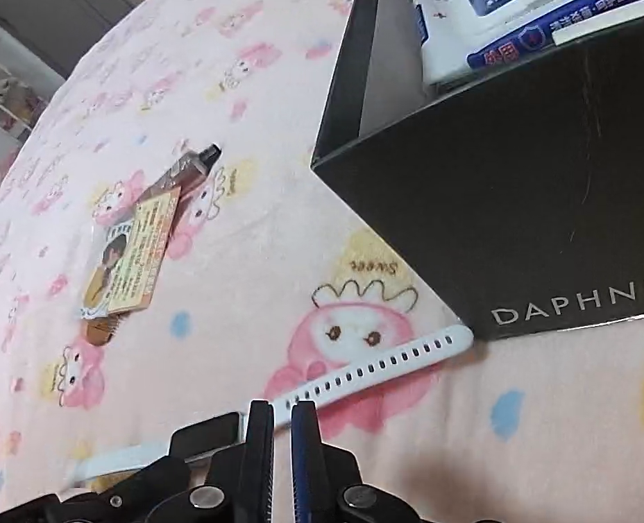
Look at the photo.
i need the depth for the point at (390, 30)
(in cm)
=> approximately 19.6 centimetres
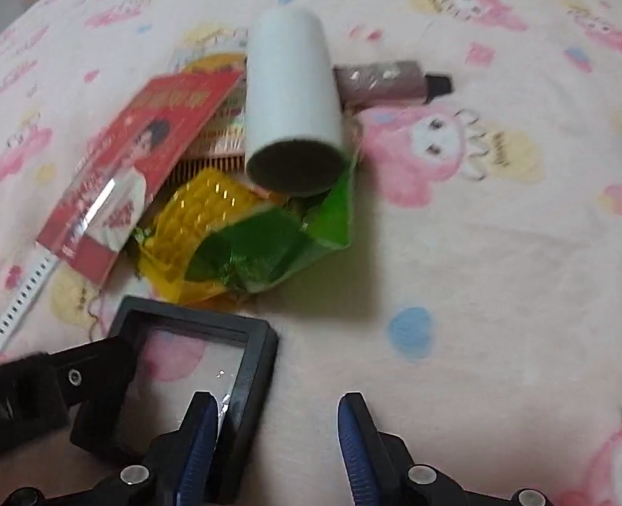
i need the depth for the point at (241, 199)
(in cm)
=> approximately 15.4 centimetres
